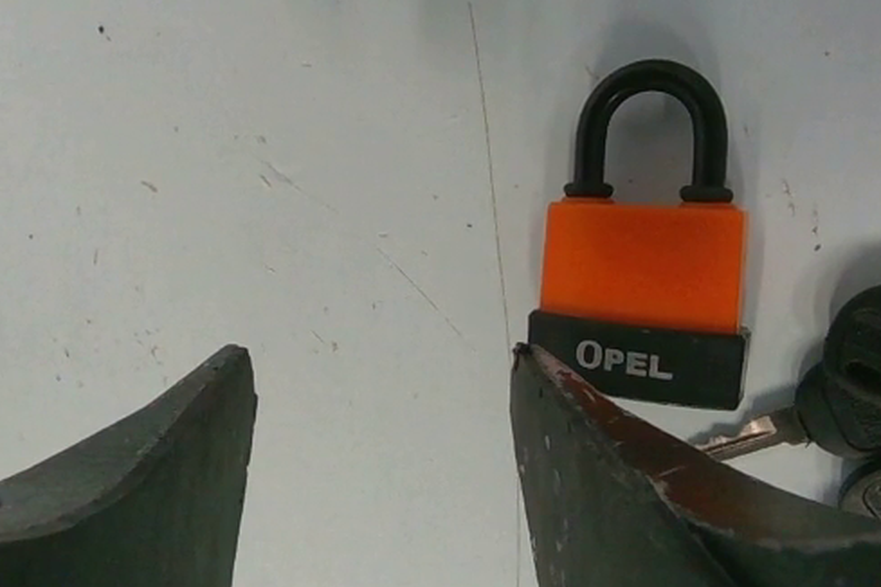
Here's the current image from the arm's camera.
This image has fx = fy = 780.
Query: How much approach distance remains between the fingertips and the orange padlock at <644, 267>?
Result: 0.022 m
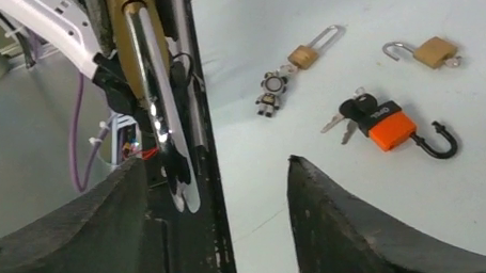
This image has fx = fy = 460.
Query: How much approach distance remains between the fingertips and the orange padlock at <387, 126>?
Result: 0.205 m
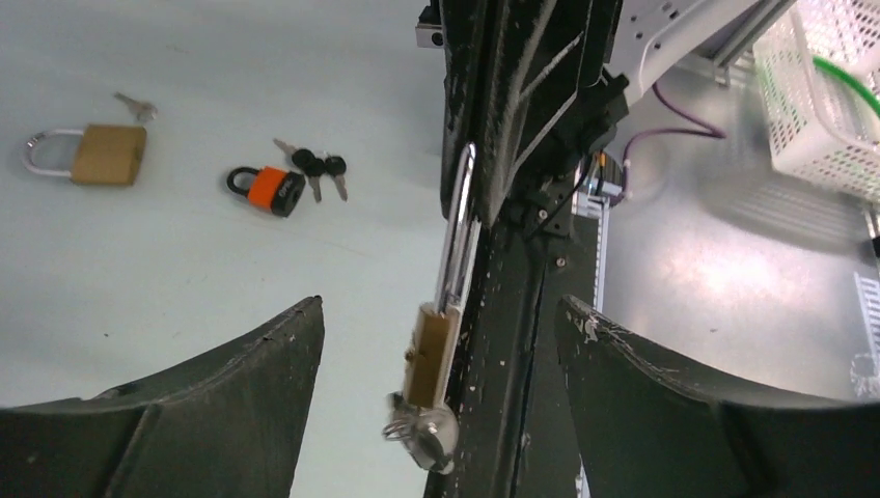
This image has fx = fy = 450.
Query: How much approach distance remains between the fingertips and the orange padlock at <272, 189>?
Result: 0.245 m
